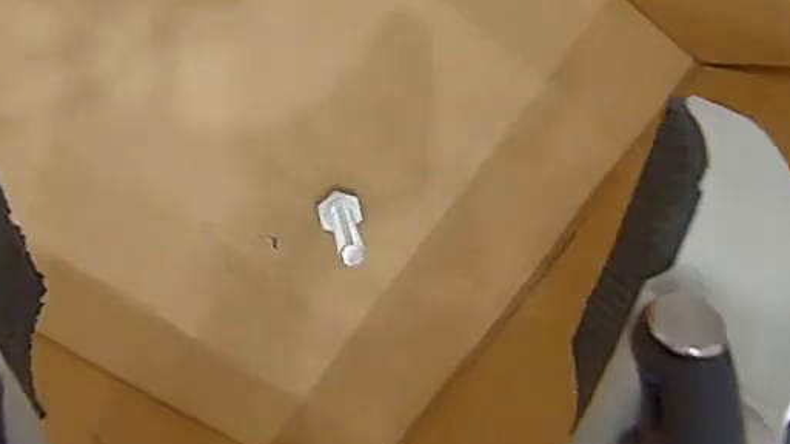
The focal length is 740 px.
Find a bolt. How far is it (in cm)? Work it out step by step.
Position in the image: (339, 222)
Endpoints: (338, 188), (343, 264)
Apparent span = sqrt((343 - 338)**2 + (264 - 188)**2) = 76 px
True span ~ 2.6 cm
Distance = focal length * true span / apparent span = 740 * 2.6 / 76 = 25.3 cm
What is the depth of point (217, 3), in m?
0.227
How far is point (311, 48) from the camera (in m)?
0.233
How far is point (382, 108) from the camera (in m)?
0.240
